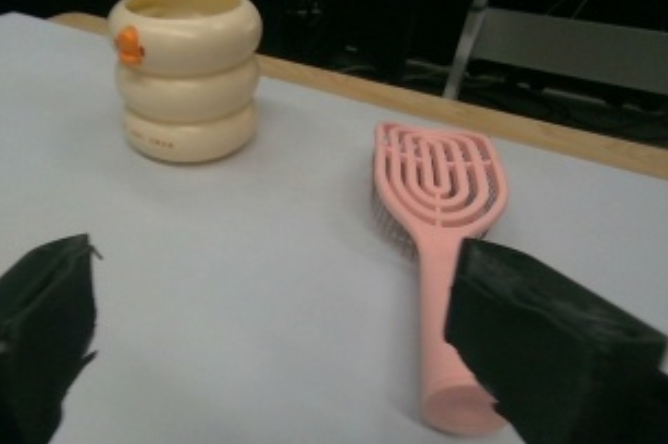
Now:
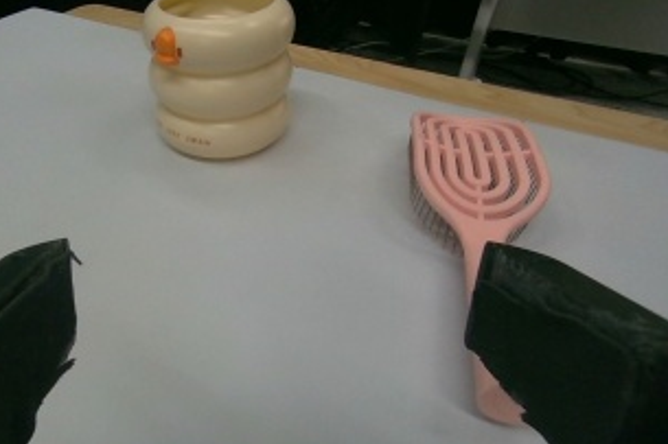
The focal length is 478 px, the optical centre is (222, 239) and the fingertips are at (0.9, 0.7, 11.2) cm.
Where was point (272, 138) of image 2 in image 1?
[238, 144]
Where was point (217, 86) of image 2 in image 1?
[182, 88]
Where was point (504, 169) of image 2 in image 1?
[464, 178]
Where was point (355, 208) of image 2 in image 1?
[316, 215]
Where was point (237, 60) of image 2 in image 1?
[202, 61]
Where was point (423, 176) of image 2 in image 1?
[383, 183]
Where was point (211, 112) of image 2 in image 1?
[175, 114]
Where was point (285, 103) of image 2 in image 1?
[252, 110]
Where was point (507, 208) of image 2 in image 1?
[464, 217]
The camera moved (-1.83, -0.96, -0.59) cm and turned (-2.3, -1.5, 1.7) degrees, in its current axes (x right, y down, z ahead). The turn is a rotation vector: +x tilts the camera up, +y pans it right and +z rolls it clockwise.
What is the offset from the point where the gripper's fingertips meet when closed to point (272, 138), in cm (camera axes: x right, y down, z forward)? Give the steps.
Same point in image 1: (238, 144)
Lens distortion: small
Corrected for the turn = (238, 144) rotated by (2.3, 1.5, -1.7) degrees = (248, 123)
Shift in x = 248 - 272 = -24 px
Pixels from centre = 248 - 222 = 26 px
Depth = (focal length * move right - pixels from centre * move ahead) / shift = (478 * (-1.83) - 26 * (-0.59)) / (-24) = (-874.74 - (-15.34)) / (-24) = -859.4 / (-24) = 35.8 cm
Right of the camera = (x - centre x) * depth / focal length = (272 - 222) * 35.8 / 478 = 3.7 cm
Down from the camera = (y - centre y) * depth / focal length = (138 - 239) * 35.8 / 478 = -7.6 cm
Offset = (right, down, depth) - fingertips = (3.7, -7.6, 35.8) - (0.9, 0.7, 11.2) = (2.8, -8.3, 24.6) cm
Would the fingertips close on that exact spot? no
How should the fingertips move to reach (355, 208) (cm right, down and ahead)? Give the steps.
Same point in image 1: (316, 215)
Lens distortion: small
Corrected for the turn = (316, 215) rotated by (2.3, 1.5, -1.7) degrees = (328, 193)
Shift in x = 328 - 355 = -27 px
Pixels from centre = 328 - 222 = 106 px
Depth = (focal length * move right - pixels from centre * move ahead) / shift = (478 * (-1.83) - 106 * (-0.59)) / (-27) = (-874.74 - (-62.54)) / (-27) = -812.2 / (-27) = 30.1 cm
Right of the camera = (x - centre x) * depth / focal length = (355 - 222) * 30.1 / 478 = 8.4 cm
Down from the camera = (y - centre y) * depth / focal length = (208 - 239) * 30.1 / 478 = -2.0 cm
Offset = (right, down, depth) - fingertips = (8.4, -2.0, 30.1) - (0.9, 0.7, 11.2) = (7.5, -2.7, 18.9) cm
Would the fingertips close on that exact spot? no
